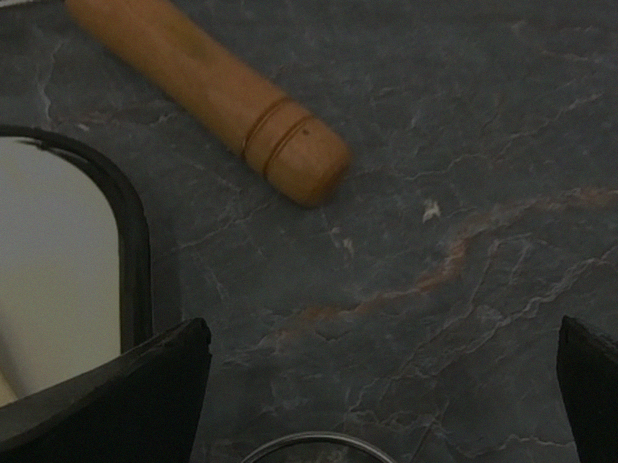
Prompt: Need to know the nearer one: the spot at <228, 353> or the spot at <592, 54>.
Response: spot at <228, 353>

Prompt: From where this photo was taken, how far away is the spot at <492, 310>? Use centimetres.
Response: 21.4

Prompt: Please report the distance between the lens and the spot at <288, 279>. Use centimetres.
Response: 21.0

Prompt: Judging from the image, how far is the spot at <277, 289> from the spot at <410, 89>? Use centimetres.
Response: 11.4

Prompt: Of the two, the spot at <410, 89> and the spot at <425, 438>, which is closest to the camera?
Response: spot at <425, 438>

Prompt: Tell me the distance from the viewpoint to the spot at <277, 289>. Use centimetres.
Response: 20.7

